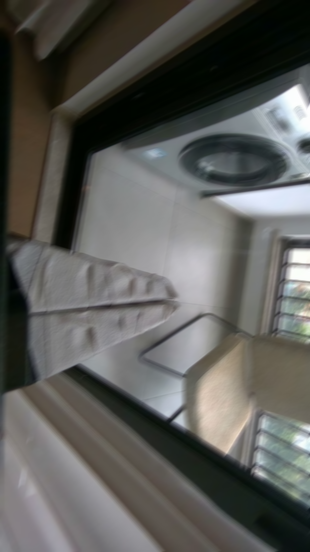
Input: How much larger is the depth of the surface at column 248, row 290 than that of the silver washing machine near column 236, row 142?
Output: My estimate is 85.0 cm.
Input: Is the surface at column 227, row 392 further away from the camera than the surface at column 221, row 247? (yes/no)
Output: No
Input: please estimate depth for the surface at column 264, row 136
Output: Roughly 87.0 cm.
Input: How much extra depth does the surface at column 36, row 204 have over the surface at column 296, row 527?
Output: 63.0 cm behind.
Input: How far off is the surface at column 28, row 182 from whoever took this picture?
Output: 96.2 cm.
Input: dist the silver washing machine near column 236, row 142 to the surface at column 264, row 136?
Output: Just about 9.3 cm.
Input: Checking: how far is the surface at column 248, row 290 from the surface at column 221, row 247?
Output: 33.7 cm or so.
